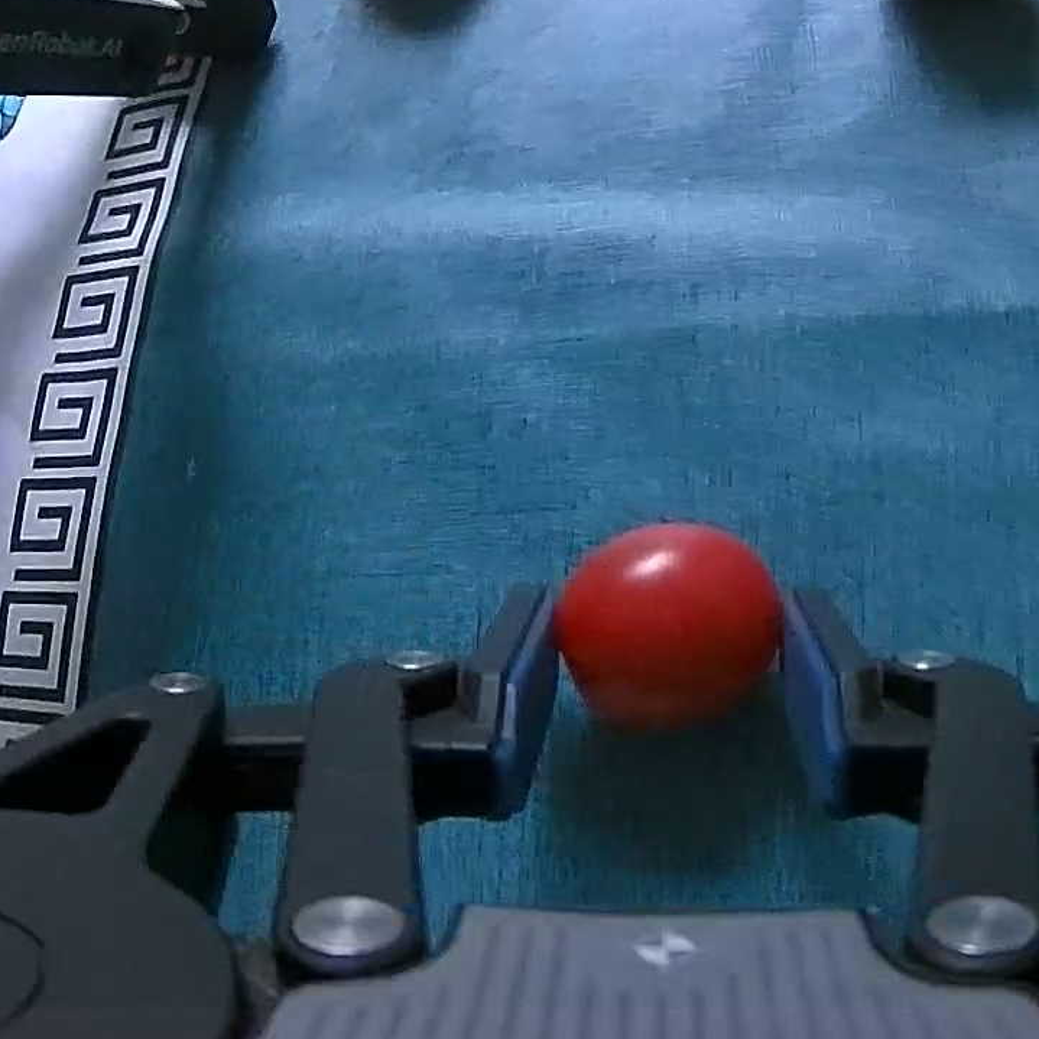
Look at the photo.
Query: The blue cloth located at [791, 278] stays where it is. Does the small red tomato located at [669, 622] need to move up or down in the image to get there?
Result: Up.
Query: Is the blue cloth located at [791, 278] supposed to come closer to the camera or go farther from the camera to get to the small red tomato located at [669, 622]?
Result: Closer.
Query: which direction does the blue cloth located at [791, 278] have to move sideways to be centered in the pic?
Result: Left.
Query: Is the small red tomato located at [669, 622] wider than 40 mm in width?
Result: No.
